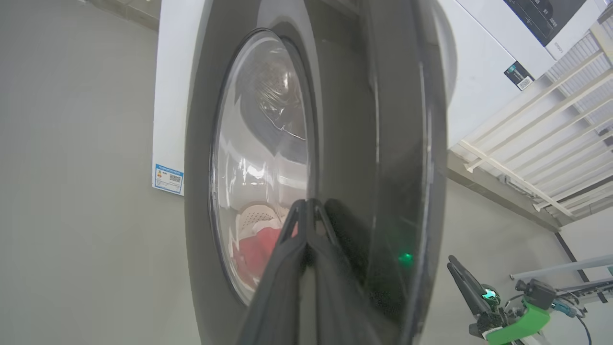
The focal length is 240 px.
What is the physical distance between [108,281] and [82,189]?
26.7 cm

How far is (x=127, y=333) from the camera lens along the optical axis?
0.482m

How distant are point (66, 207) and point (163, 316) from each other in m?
0.374

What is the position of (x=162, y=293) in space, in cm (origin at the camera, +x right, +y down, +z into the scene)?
(-35.1, 31.4, 56.1)

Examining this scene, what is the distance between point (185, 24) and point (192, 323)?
63.3cm

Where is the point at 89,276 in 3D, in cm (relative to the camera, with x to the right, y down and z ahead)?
(-49.5, 25.4, 51.1)

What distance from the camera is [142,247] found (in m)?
0.605

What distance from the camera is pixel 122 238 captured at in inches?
23.36

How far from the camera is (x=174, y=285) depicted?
0.584 meters

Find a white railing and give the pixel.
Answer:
(550, 119)

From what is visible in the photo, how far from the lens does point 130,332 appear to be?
0.485m

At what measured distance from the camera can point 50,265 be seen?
0.486 m

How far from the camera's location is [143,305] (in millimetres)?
528

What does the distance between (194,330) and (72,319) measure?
0.812 feet

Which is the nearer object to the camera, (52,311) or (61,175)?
(52,311)

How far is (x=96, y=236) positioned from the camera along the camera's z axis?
565mm
